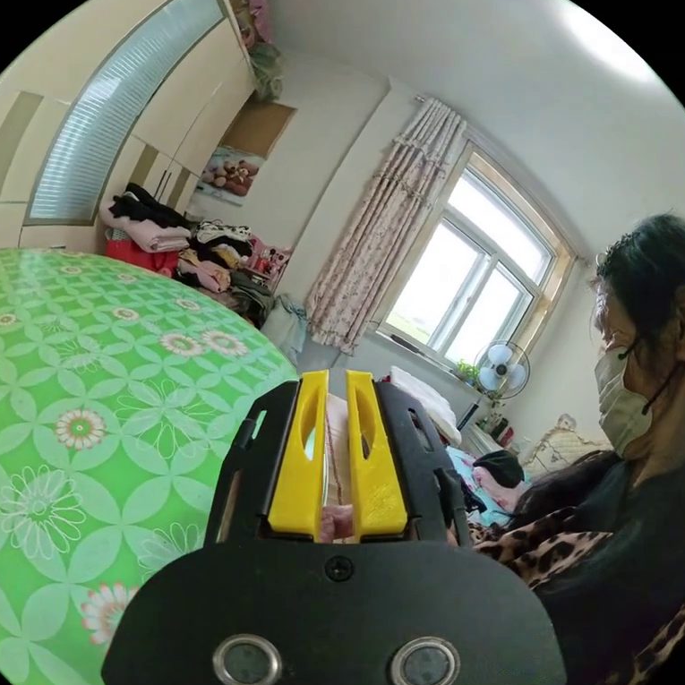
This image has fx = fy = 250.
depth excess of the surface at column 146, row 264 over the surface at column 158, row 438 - 93 centimetres.
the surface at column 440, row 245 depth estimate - 258 centimetres.
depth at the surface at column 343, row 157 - 206 centimetres.
